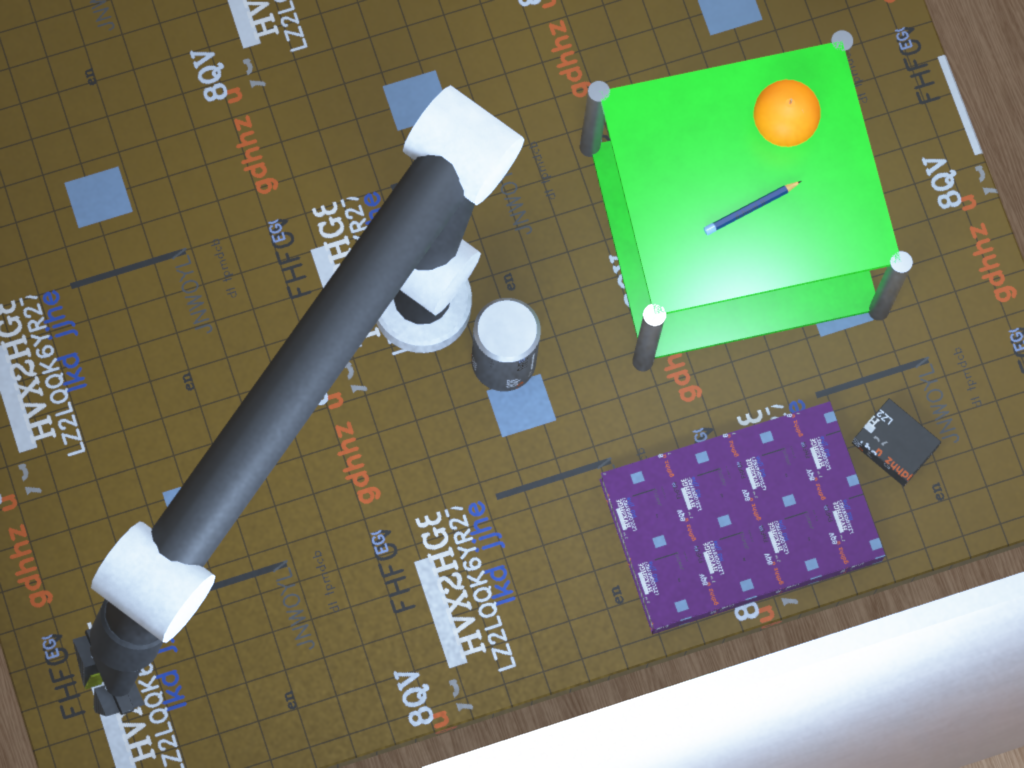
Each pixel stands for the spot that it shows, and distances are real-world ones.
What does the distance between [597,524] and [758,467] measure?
171 mm

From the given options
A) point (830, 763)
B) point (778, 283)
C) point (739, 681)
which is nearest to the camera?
point (739, 681)

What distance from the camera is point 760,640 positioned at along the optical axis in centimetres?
452.4

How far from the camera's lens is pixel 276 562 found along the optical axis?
143.35 inches

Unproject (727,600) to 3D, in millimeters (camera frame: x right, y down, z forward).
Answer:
(214, 215, 3617)

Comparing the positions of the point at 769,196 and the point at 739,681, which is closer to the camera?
the point at 739,681

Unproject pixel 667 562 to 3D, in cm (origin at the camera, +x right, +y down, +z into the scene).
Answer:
(15.5, 17.8, 362.5)

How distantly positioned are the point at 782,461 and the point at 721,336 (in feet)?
0.488

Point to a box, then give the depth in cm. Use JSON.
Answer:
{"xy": [896, 442], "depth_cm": 366.6}

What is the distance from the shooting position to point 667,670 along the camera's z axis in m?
4.511

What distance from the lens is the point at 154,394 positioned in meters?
3.681

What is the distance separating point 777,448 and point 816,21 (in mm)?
470

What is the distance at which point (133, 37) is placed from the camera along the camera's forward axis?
12.394 ft

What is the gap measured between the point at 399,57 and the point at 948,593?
1.177 m

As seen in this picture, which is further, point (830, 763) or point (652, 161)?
point (830, 763)

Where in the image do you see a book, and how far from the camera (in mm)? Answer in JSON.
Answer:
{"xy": [741, 517], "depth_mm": 3639}

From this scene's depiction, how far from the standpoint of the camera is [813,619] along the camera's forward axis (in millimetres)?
4533

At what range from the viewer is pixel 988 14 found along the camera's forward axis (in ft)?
15.568

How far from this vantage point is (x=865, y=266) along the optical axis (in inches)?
140.06
